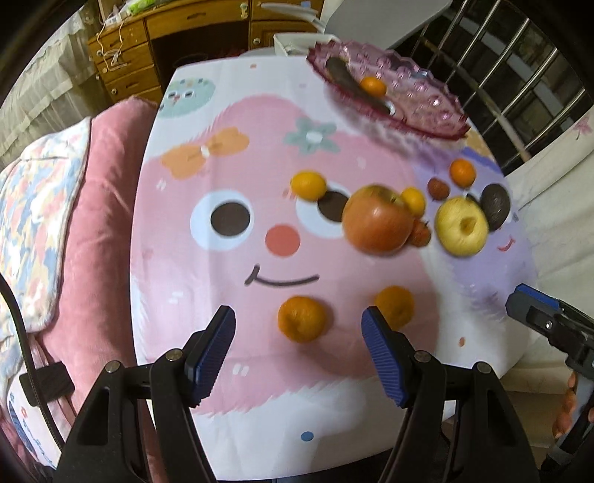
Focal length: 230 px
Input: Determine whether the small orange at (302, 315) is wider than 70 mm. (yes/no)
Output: No.
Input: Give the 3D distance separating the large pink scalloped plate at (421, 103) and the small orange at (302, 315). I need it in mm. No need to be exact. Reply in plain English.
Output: They're about 410 mm apart.
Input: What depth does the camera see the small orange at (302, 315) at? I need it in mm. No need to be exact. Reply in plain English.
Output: It's about 173 mm away.
